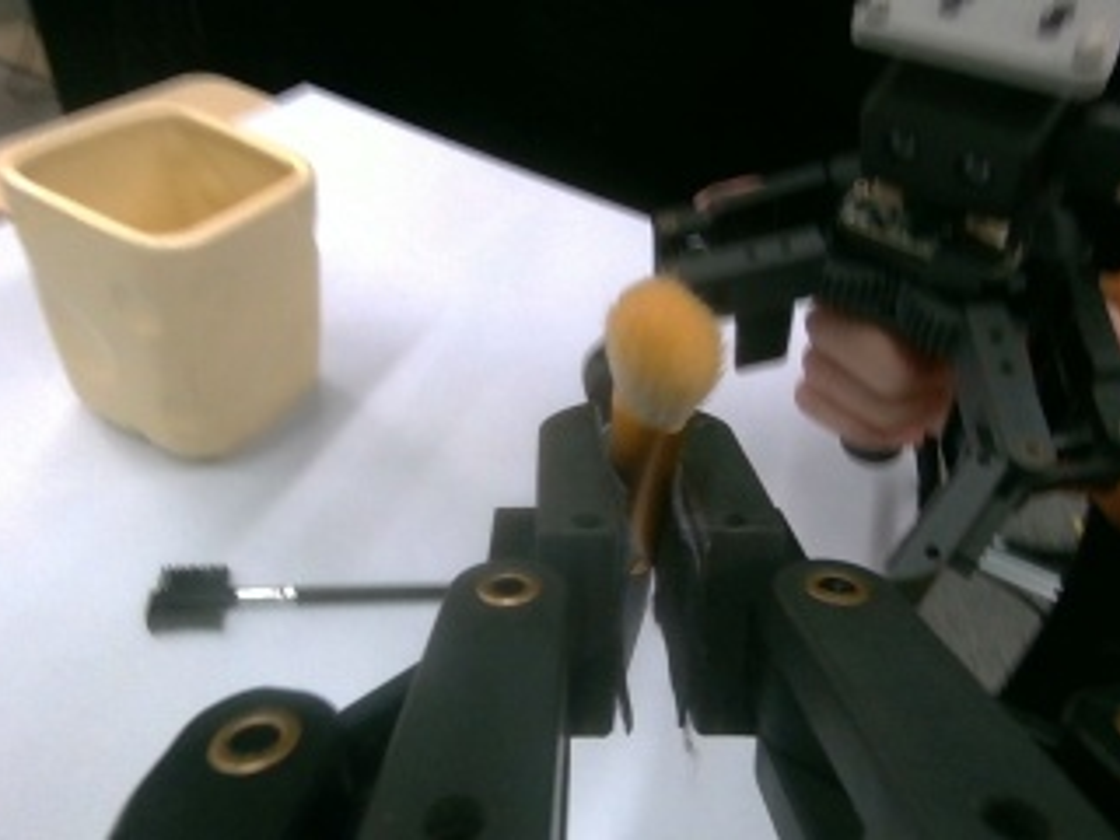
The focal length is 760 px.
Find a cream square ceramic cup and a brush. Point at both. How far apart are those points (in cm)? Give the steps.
Cream square ceramic cup: pixel (162, 204), depth: about 31.7 cm
Brush: pixel (194, 596), depth: about 27.0 cm
Gap in the image plane: about 15.8 cm
Depth gap = 31.7 - 27.0 = 4.7 cm
Straight-line distance = sqrt(gap in the image plane^2 + depth gap^2) = sqrt(15.8^2 + 4.7^2) = 16.5 cm
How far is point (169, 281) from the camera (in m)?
0.248
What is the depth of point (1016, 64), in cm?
17.6
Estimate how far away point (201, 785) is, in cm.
5.2
